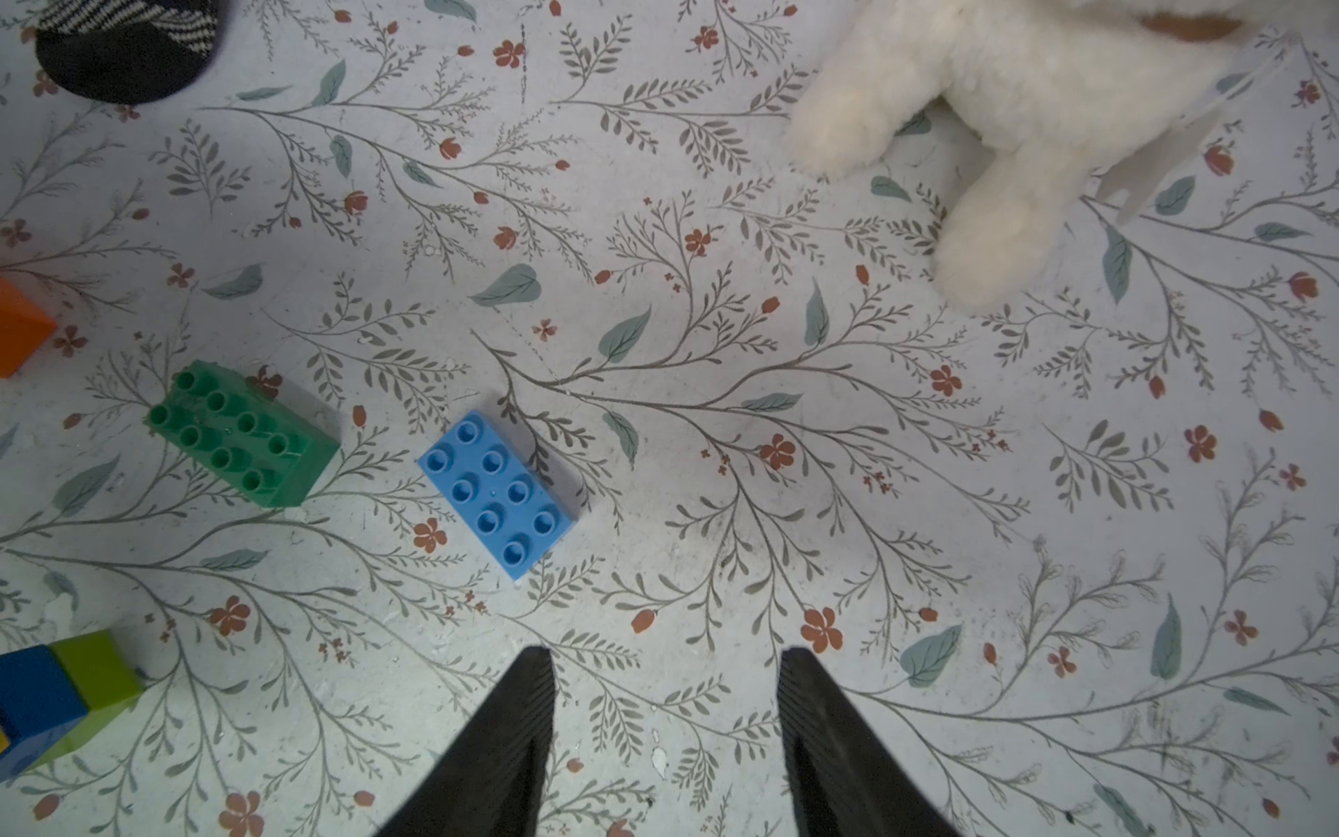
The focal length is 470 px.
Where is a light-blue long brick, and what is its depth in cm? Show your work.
Position in the image: (501, 493)
Edge pixels: (444, 436), (545, 552)
Size in the image = √((545 − 444)² + (552 − 436)²) = 154 px
Real size ≈ 6.4 cm
Distance = focal length × real size / size in the image = 470 × 6.4 / 154 = 19.5 cm
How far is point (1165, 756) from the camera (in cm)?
20.9
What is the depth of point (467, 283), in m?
0.23
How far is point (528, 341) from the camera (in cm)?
23.0
